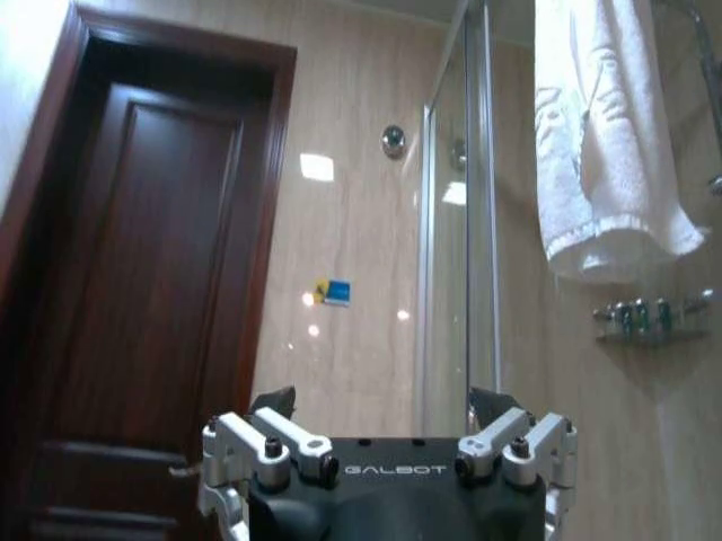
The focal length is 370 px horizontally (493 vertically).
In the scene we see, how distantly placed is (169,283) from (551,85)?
3.912ft

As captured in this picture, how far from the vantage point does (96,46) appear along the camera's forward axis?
4.384 ft

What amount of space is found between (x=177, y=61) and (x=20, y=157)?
0.546 meters

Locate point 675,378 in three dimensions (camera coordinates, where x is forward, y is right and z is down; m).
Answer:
(1.186, 1.030, 0.256)

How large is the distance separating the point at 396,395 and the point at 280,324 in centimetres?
40.2

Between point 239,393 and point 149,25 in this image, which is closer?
point 239,393

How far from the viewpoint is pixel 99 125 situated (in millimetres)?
1354

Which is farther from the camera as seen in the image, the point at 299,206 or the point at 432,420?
the point at 299,206

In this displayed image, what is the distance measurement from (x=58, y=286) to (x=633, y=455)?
1946mm

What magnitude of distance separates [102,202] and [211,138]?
0.411m

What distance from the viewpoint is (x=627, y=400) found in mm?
1240

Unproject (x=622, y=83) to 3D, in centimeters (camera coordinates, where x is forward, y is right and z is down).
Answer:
(48.7, 35.0, -19.2)

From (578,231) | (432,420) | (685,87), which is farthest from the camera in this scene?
(685,87)

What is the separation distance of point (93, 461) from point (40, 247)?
54.3 cm

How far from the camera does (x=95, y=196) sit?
1.286 meters

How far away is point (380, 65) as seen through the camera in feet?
4.686

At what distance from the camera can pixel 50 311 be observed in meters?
1.176

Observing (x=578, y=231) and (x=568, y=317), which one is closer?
(x=578, y=231)

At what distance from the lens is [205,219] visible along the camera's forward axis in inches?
51.75

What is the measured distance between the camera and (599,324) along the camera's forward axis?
129.3 cm

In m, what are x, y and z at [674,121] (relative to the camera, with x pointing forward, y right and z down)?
(1.241, 1.072, -0.394)

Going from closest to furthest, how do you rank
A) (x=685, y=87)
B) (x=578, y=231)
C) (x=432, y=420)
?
(x=578, y=231) < (x=432, y=420) < (x=685, y=87)

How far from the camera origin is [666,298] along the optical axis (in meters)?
1.250
